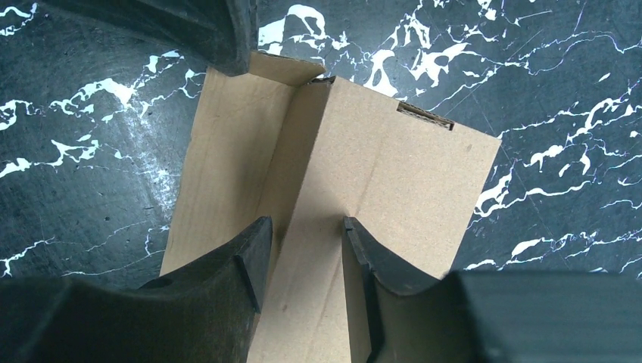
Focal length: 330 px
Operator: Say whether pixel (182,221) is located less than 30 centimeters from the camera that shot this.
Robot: yep
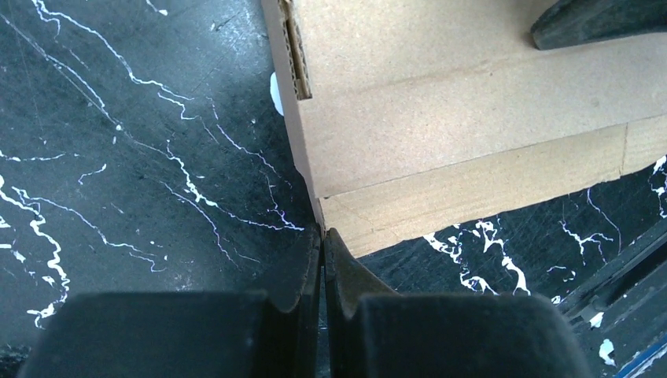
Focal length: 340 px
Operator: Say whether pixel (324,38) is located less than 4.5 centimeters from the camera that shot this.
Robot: nope
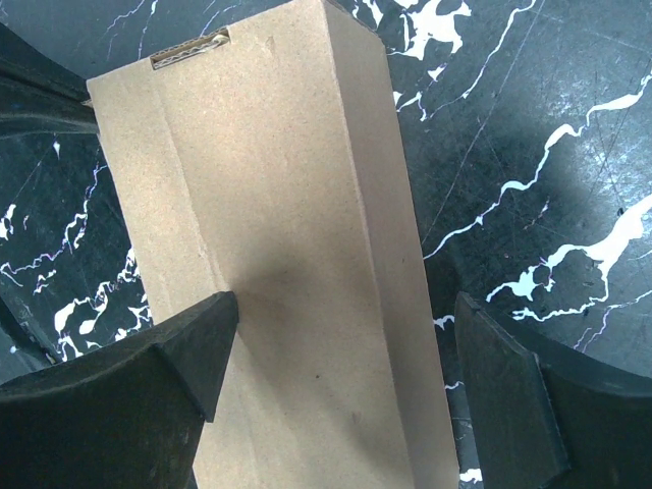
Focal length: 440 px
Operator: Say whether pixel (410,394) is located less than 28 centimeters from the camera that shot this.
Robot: yep
